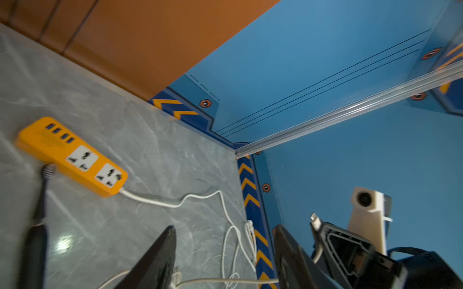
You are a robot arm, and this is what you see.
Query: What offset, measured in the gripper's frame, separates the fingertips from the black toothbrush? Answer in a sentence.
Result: For the tool tip to get to the black toothbrush, move it 25.2 centimeters to the left, 12.7 centimeters down and 6.7 centimeters forward.
